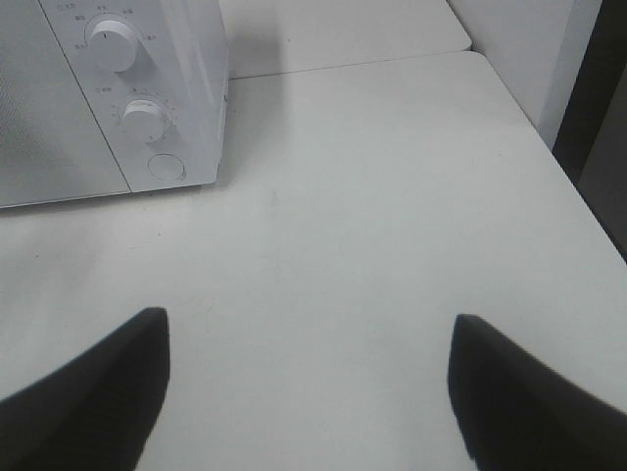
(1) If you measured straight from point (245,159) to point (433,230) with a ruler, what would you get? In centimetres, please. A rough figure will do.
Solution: About 23 cm
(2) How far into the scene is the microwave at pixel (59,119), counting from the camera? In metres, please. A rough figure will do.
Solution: About 0.45 m
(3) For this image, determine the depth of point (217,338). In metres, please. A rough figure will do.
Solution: About 0.42 m
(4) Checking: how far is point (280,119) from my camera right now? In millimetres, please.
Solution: About 616 mm
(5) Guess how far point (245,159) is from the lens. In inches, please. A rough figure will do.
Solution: About 22 in
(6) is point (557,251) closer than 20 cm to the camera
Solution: No
